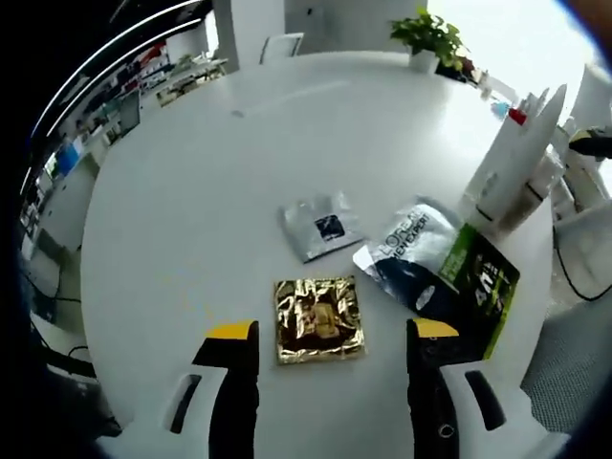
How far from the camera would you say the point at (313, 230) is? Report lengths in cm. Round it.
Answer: 18 centimetres
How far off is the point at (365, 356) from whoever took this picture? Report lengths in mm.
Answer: 124 millimetres
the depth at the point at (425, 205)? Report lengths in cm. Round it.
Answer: 19 centimetres
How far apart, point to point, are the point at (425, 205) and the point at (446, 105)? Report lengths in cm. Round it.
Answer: 42 centimetres
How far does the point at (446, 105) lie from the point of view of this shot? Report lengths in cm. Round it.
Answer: 38 centimetres
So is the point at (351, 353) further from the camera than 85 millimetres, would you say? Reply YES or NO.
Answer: YES
